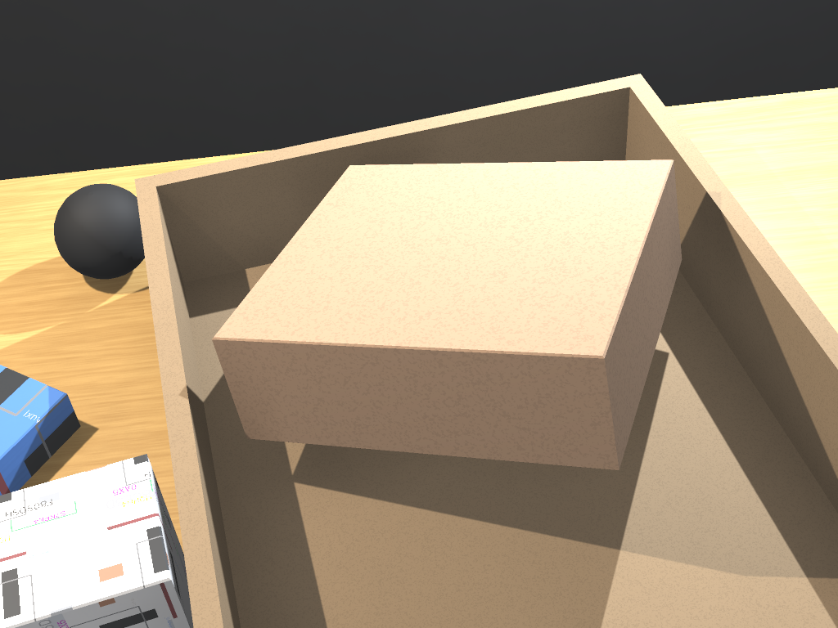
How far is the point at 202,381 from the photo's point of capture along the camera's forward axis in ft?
2.066

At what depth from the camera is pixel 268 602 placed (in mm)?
526

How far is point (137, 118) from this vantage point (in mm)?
1039

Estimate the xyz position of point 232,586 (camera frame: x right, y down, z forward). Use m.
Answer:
(-0.084, 0.123, 0.522)

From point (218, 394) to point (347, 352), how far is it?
0.144m

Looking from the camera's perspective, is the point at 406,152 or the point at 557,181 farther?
the point at 406,152

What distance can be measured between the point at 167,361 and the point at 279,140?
0.558 m

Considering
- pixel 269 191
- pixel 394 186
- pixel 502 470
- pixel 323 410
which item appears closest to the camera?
pixel 323 410

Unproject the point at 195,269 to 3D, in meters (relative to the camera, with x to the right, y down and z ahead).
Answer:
(-0.132, -0.026, 0.685)

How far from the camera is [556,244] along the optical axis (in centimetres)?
53.7

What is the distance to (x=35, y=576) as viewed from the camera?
457 mm

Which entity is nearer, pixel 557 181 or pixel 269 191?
pixel 557 181

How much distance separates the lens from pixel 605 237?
533 millimetres

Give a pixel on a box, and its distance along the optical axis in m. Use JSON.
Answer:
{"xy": [463, 311], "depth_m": 0.504}

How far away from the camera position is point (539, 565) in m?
0.530

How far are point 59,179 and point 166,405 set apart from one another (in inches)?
12.53

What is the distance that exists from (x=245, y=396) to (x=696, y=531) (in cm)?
21.9

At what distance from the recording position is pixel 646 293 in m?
0.530
